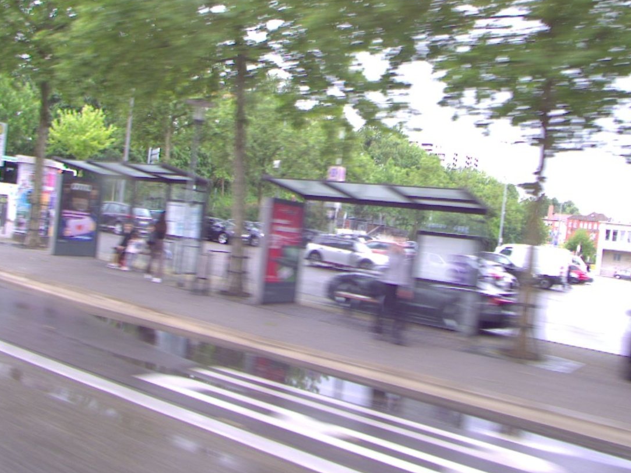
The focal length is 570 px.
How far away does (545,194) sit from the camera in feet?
32.8

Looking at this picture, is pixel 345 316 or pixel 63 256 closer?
pixel 345 316

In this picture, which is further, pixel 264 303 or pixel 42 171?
pixel 42 171

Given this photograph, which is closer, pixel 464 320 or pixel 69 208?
pixel 464 320

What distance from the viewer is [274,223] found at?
12855 millimetres

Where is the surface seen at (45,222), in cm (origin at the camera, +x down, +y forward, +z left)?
(-44, 2064, 941)

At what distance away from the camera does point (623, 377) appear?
9382 millimetres

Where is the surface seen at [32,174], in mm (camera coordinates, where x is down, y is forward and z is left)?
(-2030, 20328, 9680)

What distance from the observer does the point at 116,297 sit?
1082cm

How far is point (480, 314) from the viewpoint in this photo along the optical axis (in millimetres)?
12498

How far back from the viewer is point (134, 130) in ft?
122

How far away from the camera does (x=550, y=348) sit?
1237 cm

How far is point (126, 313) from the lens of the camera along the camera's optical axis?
10.0 m

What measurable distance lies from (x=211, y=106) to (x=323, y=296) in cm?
627

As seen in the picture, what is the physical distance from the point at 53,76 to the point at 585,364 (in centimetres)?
1528

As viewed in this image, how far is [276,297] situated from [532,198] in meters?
5.96

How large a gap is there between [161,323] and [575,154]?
8805mm

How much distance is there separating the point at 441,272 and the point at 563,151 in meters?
3.57

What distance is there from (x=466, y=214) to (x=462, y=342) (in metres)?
2.54

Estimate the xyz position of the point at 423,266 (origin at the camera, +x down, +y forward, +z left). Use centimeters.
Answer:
(61, 1210, -231)

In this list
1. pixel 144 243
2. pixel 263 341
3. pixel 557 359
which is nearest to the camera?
pixel 263 341

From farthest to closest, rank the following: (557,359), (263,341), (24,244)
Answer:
(24,244), (557,359), (263,341)

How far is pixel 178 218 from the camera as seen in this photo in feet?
53.4
